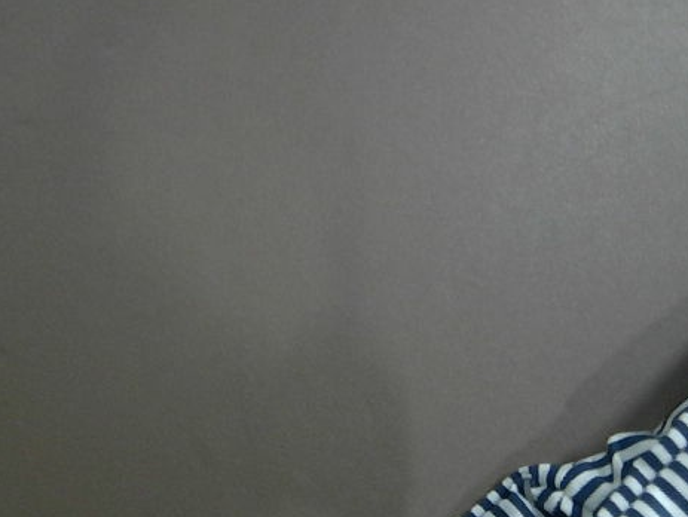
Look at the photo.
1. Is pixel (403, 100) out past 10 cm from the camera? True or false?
True
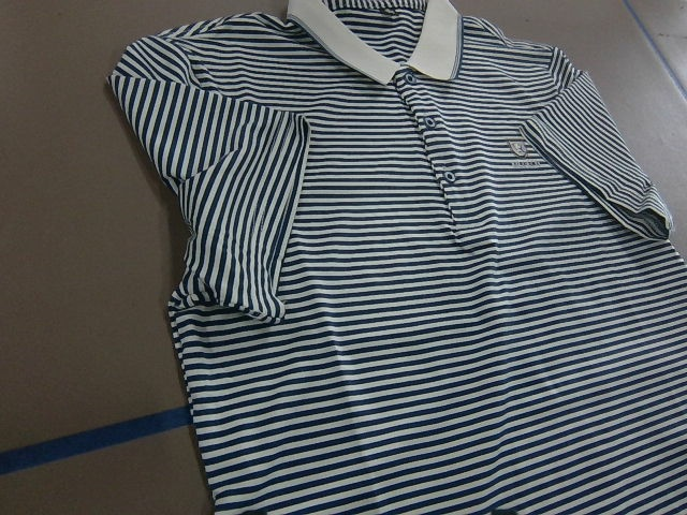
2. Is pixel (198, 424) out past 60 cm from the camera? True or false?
False
